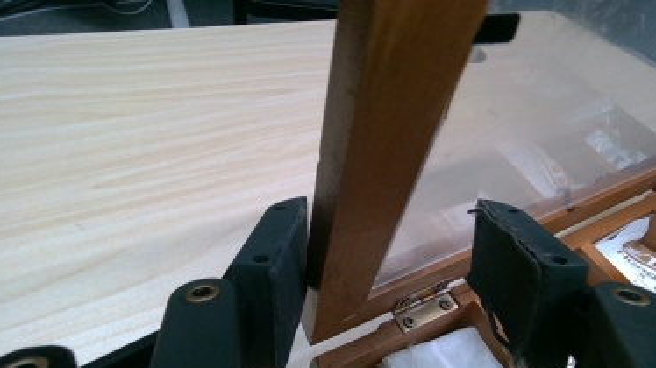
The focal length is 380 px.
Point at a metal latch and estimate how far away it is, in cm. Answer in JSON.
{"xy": [420, 309], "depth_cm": 13.4}
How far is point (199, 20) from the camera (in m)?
1.592
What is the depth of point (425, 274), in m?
0.132
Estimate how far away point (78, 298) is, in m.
0.164
